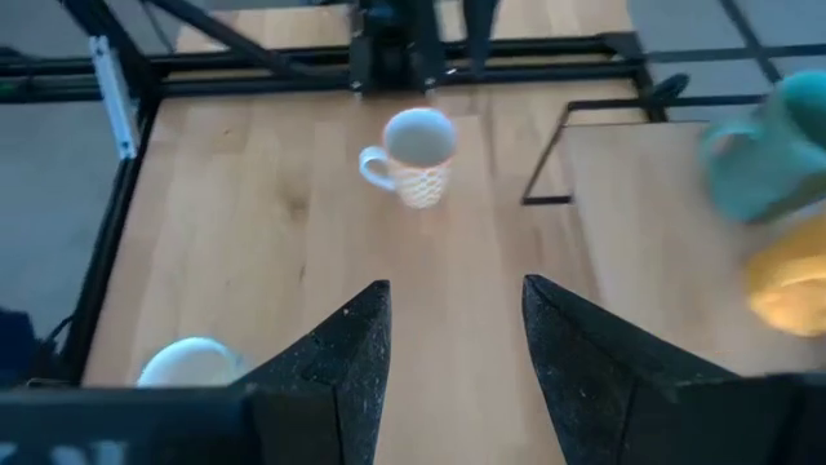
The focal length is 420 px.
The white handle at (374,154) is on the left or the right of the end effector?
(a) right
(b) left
b
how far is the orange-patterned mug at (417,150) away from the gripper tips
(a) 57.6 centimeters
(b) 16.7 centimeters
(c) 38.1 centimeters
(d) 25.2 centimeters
c
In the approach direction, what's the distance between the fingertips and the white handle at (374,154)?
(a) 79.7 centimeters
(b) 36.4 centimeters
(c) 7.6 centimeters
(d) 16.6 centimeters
b
